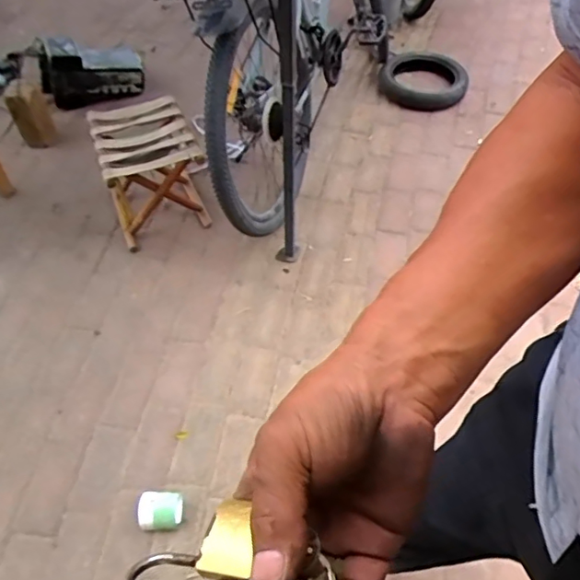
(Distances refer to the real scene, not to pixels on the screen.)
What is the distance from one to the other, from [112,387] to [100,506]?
0.29 metres

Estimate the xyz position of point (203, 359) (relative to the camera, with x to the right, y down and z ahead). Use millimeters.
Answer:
(-221, 179, 1397)

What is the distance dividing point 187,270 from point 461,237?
50.88 inches

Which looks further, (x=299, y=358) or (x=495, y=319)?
(x=299, y=358)

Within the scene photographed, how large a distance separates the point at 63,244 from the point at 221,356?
0.64 m

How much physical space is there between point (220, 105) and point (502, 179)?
99.4 centimetres

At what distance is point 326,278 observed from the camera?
154.8cm

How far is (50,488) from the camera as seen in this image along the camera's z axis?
1209mm

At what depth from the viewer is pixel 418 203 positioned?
67.76 inches

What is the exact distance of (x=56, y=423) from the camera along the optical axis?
1.29 meters

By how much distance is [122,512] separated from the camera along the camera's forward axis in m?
1.20

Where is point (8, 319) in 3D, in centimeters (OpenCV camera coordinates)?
(-76.0, 8.1, 146.7)

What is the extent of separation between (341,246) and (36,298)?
0.89m

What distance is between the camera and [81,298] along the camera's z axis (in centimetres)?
148.4

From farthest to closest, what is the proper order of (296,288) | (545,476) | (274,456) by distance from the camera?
(296,288), (545,476), (274,456)

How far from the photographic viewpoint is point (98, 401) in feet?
4.39

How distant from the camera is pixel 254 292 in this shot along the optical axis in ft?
5.00

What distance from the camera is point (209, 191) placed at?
5.716 ft

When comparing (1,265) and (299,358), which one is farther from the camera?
(1,265)

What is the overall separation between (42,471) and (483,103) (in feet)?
6.17

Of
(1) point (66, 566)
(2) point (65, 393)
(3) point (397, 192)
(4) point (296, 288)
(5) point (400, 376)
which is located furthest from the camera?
(3) point (397, 192)

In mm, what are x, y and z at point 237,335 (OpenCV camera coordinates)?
(-141, 121, 1445)

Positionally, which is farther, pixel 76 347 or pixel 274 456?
pixel 76 347
